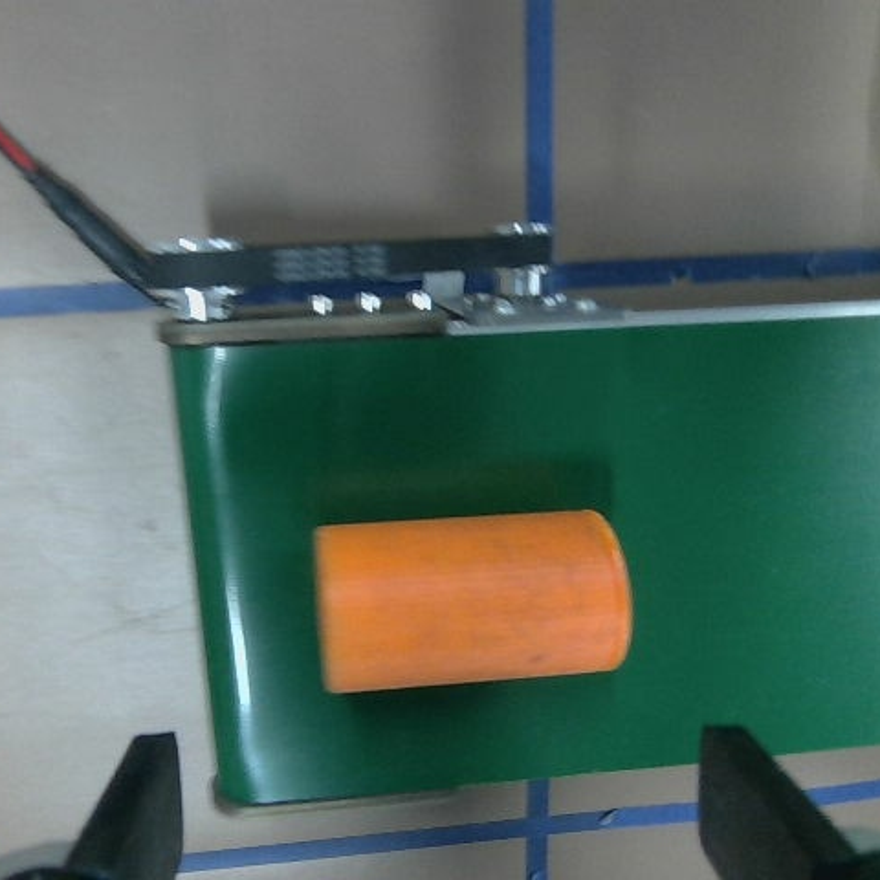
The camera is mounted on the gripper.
**Is the orange cylinder leftward or rightward of the gripper?**
Right.

**depth from camera for the orange cylinder
I need it in inches.**
8.9in.

**To aim straight at the orange cylinder, how far up or down in the tool frame should the gripper travel in inches?**
Up: 0.4in.

